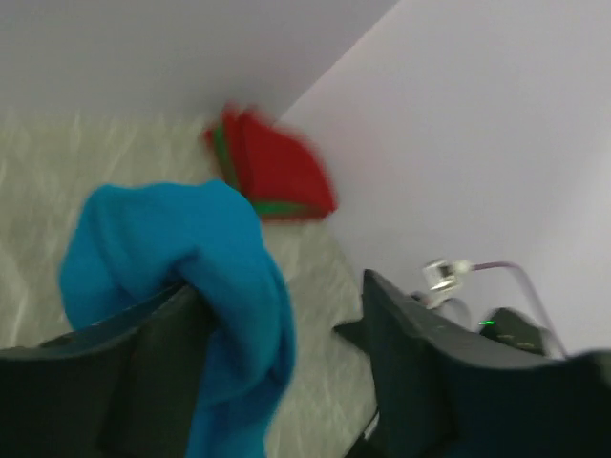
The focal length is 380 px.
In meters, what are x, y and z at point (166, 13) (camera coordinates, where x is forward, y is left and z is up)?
(0.507, 0.188, 0.298)

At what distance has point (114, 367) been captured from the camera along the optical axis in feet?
0.232

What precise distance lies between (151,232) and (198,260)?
18 mm

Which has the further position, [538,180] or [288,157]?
[288,157]

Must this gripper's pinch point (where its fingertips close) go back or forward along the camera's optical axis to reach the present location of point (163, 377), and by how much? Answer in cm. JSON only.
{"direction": "back", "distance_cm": 5.4}

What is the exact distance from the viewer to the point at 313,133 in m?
0.925

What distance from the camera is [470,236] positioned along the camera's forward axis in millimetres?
765

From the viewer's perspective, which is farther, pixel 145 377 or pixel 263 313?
pixel 263 313

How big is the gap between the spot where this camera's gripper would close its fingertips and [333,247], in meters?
0.807

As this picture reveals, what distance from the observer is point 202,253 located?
0.127 meters

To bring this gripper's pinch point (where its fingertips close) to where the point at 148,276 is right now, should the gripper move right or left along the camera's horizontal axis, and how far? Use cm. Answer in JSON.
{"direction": "left", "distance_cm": 4.4}

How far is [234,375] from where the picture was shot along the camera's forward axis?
0.458 feet

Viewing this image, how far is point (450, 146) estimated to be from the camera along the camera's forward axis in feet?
2.474

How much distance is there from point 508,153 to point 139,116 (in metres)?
0.680

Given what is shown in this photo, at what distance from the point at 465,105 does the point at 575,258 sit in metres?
0.348

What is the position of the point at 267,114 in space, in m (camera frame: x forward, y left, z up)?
(0.911, 0.089, 0.287)

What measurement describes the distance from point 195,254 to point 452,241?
74.9cm

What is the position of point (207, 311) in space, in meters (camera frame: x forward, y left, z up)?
(0.134, 0.035, -0.029)

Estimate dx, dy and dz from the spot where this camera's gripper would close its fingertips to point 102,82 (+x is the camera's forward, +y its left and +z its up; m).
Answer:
(0.400, 0.293, 0.239)

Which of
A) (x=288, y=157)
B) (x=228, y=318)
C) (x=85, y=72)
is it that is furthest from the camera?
(x=288, y=157)

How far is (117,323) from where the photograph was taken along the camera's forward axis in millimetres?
88

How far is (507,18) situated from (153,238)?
0.777 meters

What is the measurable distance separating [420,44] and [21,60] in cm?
67.3

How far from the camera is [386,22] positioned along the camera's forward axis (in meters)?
0.778

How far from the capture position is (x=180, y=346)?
10.7 centimetres

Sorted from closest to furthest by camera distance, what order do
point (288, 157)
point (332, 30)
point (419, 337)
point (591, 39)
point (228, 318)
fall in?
1. point (419, 337)
2. point (228, 318)
3. point (591, 39)
4. point (332, 30)
5. point (288, 157)

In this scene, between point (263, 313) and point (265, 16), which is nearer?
point (263, 313)
